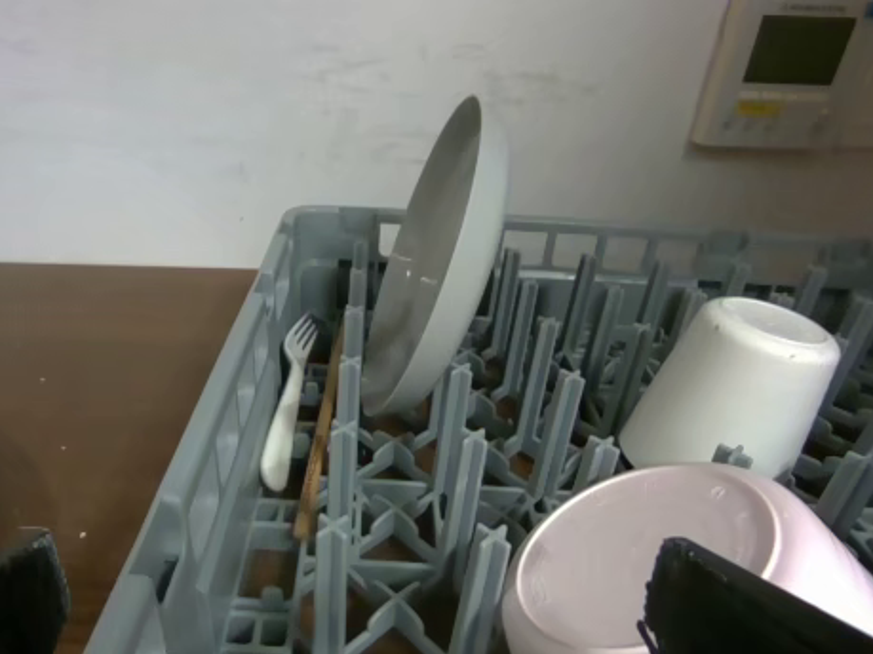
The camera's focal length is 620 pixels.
how far r the fingers from the fork located at (288,428)
26.0 cm
